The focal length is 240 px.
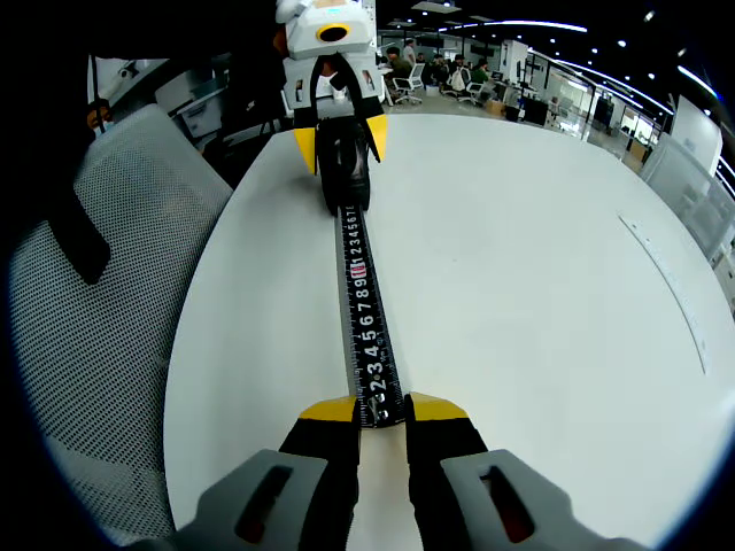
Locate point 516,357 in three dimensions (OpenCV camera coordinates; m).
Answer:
(0.089, 0.049, 0.133)

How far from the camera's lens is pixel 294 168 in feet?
1.031

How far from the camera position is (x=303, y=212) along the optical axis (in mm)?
237

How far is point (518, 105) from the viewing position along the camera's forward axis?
281.9cm

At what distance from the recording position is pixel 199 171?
0.240m

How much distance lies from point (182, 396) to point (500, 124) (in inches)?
29.83

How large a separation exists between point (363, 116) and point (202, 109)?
4.413 ft

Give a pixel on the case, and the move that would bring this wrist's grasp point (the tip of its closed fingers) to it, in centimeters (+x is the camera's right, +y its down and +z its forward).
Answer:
[342, 161], offset (-3.3, -16.5, 6.3)

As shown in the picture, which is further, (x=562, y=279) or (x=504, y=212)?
(x=504, y=212)

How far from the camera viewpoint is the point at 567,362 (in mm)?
124

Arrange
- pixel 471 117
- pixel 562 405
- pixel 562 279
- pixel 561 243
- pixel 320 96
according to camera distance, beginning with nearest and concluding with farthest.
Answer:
pixel 562 405, pixel 562 279, pixel 561 243, pixel 471 117, pixel 320 96

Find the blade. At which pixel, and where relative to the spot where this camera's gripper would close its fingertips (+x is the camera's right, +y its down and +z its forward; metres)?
(365, 323), offset (-0.010, -0.038, 0.014)

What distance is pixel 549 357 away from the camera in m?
0.129

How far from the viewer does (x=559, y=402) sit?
0.357 feet

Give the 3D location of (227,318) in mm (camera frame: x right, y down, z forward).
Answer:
(-115, 28, 162)

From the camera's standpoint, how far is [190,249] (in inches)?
8.82

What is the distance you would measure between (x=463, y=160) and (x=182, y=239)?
15.16 inches

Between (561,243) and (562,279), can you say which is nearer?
(562,279)

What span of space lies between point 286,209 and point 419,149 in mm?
222
